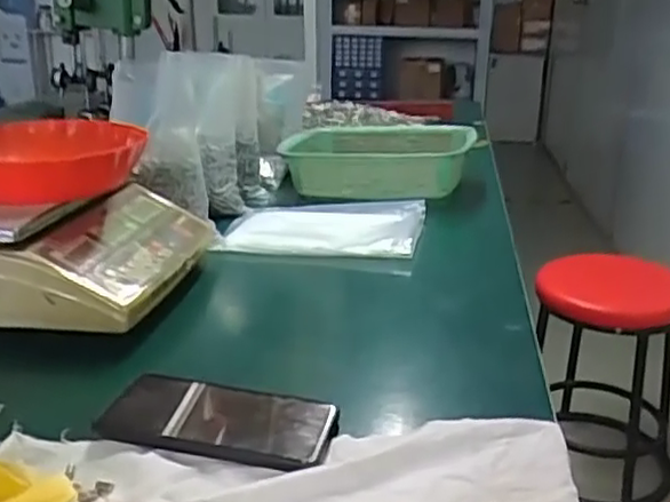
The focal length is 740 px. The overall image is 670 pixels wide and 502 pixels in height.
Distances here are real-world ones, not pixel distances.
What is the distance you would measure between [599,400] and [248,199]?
114.8 centimetres

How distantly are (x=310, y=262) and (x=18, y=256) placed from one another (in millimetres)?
344

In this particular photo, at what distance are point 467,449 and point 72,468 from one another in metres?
0.27

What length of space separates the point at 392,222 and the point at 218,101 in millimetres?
339

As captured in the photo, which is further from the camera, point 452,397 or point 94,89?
point 94,89

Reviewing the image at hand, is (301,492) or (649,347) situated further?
(649,347)

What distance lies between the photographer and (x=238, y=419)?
536 millimetres

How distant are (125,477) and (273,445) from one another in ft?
0.32

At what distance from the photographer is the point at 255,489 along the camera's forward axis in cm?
45.7

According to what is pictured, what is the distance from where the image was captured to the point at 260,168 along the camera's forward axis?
1191mm

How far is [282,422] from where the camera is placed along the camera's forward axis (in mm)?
528

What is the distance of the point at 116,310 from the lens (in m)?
0.66

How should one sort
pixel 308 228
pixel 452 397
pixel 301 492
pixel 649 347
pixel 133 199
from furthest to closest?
1. pixel 649 347
2. pixel 308 228
3. pixel 133 199
4. pixel 452 397
5. pixel 301 492

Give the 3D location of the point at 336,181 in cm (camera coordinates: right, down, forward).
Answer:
(0.3, -10.5, 111.5)

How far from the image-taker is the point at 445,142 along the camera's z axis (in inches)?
44.65

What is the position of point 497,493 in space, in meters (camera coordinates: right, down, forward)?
(0.104, 0.154, 0.463)

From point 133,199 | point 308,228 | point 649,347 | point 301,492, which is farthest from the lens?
point 649,347

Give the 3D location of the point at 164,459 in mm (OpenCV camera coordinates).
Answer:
(-115, 140, 501)

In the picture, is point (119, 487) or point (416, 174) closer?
point (119, 487)

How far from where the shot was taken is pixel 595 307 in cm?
145.8

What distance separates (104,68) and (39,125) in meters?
0.78

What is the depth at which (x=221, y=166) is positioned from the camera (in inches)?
40.98

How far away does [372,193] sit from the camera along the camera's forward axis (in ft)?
3.60
